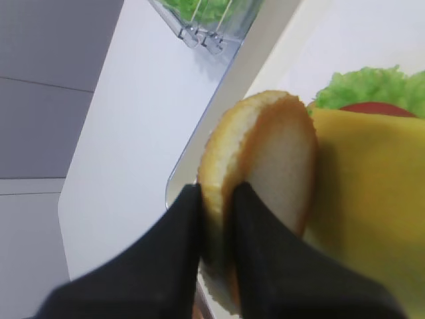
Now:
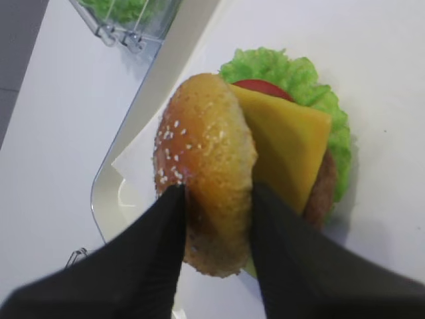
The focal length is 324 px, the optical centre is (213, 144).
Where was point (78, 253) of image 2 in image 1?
hidden
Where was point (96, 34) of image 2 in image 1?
[179, 36]
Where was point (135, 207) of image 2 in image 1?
hidden
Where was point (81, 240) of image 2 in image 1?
hidden
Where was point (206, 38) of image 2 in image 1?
[288, 37]
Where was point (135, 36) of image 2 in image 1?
[216, 37]
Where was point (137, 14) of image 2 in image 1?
[219, 14]
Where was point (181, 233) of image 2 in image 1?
on the gripper
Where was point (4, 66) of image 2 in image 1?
[82, 67]
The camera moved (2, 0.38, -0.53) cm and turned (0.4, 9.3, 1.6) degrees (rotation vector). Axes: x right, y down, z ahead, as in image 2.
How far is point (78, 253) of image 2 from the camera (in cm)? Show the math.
Match in image 1: hidden, so can't triangulate
Depth by eye ≈ 29.3 cm
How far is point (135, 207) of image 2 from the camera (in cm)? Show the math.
Match in image 1: hidden, so can't triangulate
Depth by eye ≈ 31.7 cm
